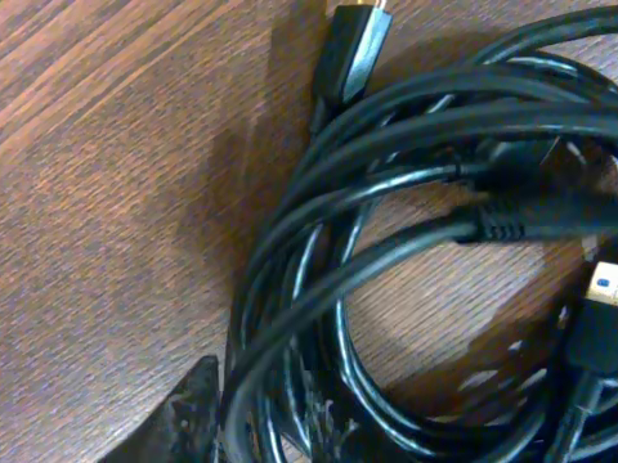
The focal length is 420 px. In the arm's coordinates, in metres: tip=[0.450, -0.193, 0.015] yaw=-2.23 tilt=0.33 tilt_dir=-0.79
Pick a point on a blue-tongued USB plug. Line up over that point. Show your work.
Blue-tongued USB plug: at (613, 293)
Where the gripper would land: (268, 380)
Error right in the picture ~ 0.091 m
Error up in the picture ~ 0.017 m
Picture right, in the arm's axes = (cos(yaw), sin(yaw)) = (cos(-2.23), sin(-2.23)) = (-0.612, -0.790)
Picture up, in the arm's axes = (-sin(yaw), cos(yaw)) = (0.790, -0.612)
Move = error right * picture right + error up * picture up = 0.091 * (-0.612, -0.790) + 0.017 * (0.790, -0.612) = (-0.042, -0.082) m
Goal = tip + move = (0.450, -0.193) + (-0.042, -0.082) = (0.408, -0.275) m
Length of the move = sqrt((-0.042)**2 + (-0.082)**2) = 0.092 m
Lined up before moving (within 0.02 m)? 0.092 >= 0.02, so no
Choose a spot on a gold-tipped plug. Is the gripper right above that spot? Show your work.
Gold-tipped plug: at (355, 39)
Where the gripper would land: (268, 380)
Error right in the picture ~ 0.020 m
Error up in the picture ~ 0.077 m
Picture right, in the arm's axes = (cos(yaw), sin(yaw)) = (cos(-2.23), sin(-2.23)) = (-0.612, -0.790)
Picture up, in the arm's axes = (-sin(yaw), cos(yaw)) = (0.790, -0.612)
Move = error right * picture right + error up * picture up = 0.020 * (-0.612, -0.790) + 0.077 * (0.790, -0.612) = (0.049, -0.063) m
Goal = tip + move = (0.450, -0.193) + (0.049, -0.063) = (0.499, -0.256) m
Length of the move = sqrt(0.049**2 + (-0.063)**2) = 0.080 m
Lined up (within 0.02 m)? 0.080 >= 0.02, so no
